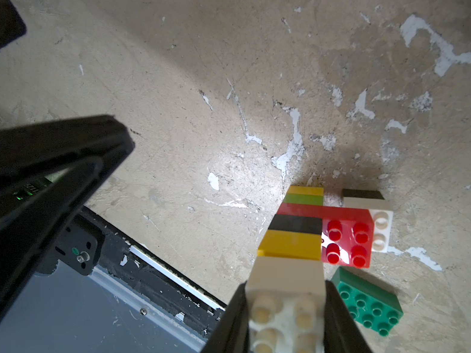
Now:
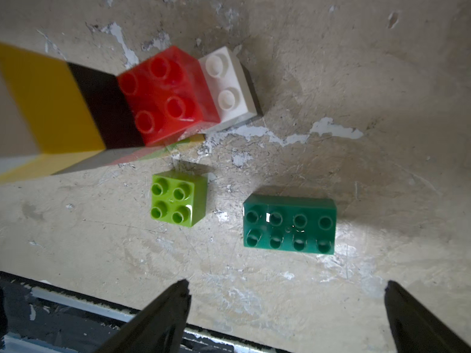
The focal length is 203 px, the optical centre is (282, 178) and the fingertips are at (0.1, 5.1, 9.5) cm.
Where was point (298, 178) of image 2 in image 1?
[379, 273]
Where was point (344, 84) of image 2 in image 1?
[447, 235]
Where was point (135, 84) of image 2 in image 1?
[340, 236]
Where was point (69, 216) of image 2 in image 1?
[187, 214]
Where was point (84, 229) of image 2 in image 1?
[195, 228]
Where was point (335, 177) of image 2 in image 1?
[406, 284]
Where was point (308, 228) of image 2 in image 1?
[378, 316]
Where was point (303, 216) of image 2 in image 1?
[380, 310]
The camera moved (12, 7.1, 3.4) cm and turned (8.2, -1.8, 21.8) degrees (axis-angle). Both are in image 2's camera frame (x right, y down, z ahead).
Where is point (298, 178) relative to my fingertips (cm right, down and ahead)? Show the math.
Same point in image 1: (379, 273)
Lens distortion: small
Corrected for the turn = (379, 273) rotated by (-8.2, 1.8, -21.8) degrees = (431, 263)
Disparity in x = 431 - 298 = 133 px
Pixels from centre = 431 - 282 = 149 px
Depth = (focal length × move right - pixels from centre × move ahead) / disparity = (203 × 12 - 149 × 3.4) / 133 = (2436 - 506.6) / 133 = 1929.4 / 133 = 14.5 cm
Right of the camera = (x - centre x) × depth / focal length = (298 - 282) × 14.5 / 203 = 1.1 cm
Down from the camera = (y - centre y) × depth / focal length = (178 - 178) × 14.5 / 203 = 0.0 cm
Offset = (right, down, depth) - fingertips = (1.1, 0.0, 14.5) - (0.1, 5.1, 9.5) = (1.0, -5.1, 5.0) cm
Is that point where the fingertips would close? no
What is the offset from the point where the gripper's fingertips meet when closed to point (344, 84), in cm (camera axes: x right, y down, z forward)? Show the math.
Same point in image 1: (447, 235)
Lens distortion: small
Corrected for the turn = (447, 235) rotated by (-8.2, 1.8, -21.8) degrees = (478, 197)
Disparity in x = 478 - 344 = 134 px
Pixels from centre = 478 - 282 = 196 px
Depth = (focal length × move right - pixels from centre × move ahead) / disparity = (203 × 12 - 196 × 3.4) / 134 = (2436 - 666.4) / 134 = 1769.6 / 134 = 13.2 cm
Right of the camera ≈ 4.1 cm
Down from the camera ≈ -5.7 cm
Offset = (right, down, depth) - fingertips = (4.1, -5.7, 13.2) - (0.1, 5.1, 9.5) = (4.0, -10.8, 3.7) cm
Is that point where the fingertips would close? no
